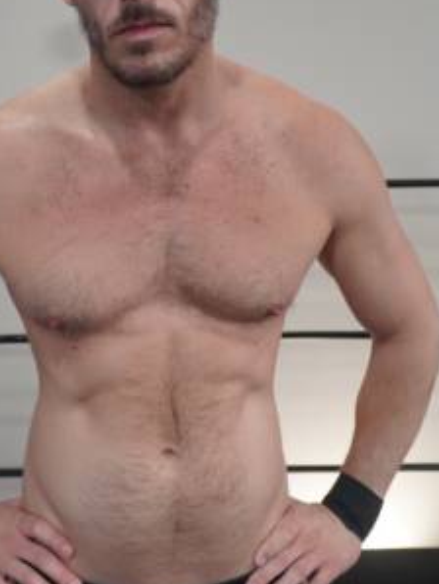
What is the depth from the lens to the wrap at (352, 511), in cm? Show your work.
Edges: (329, 490), (376, 522)
Physical size across the line of sight ~ 7.3 cm
Size in pixels = sqrt((376 - 329)**2 + (522 - 490)**2) = 57 px
Focal length ~ 730 px
Distance from the camera = focal length * physical size / size in pixels = 730 * 7.3 / 57 = 93.5 cm
